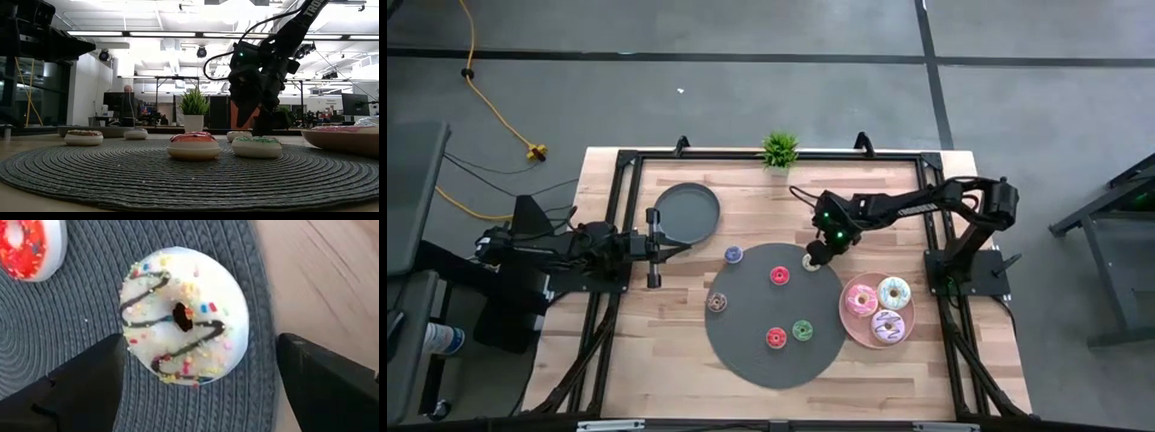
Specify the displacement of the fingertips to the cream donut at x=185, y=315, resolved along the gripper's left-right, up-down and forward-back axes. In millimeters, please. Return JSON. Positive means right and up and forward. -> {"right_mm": -8, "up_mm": 11, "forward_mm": 2}
